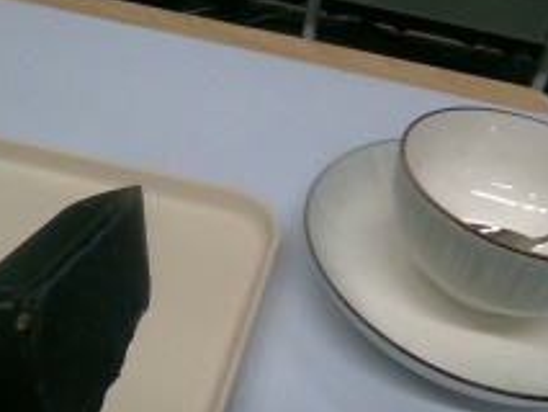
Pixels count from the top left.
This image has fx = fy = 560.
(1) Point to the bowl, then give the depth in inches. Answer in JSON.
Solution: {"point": [487, 274], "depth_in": 8}
